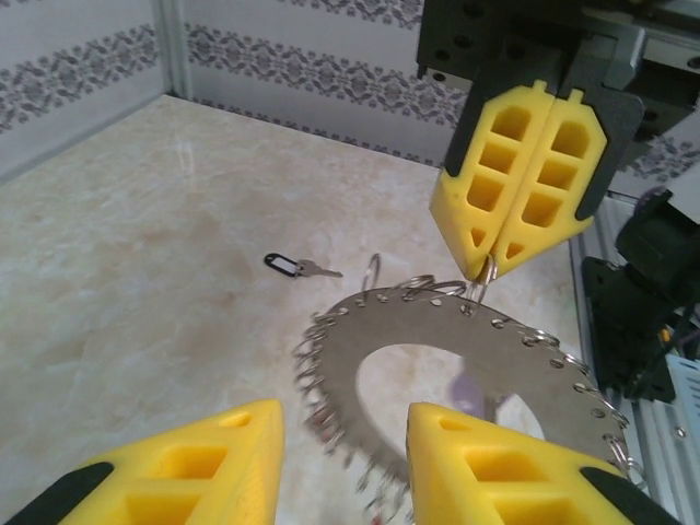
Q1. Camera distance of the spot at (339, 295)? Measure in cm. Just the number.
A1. 46.0

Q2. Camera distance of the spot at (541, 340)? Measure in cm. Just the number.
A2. 13.6

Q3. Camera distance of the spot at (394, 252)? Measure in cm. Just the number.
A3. 52.4

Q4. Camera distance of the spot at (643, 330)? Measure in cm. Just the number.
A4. 44.4

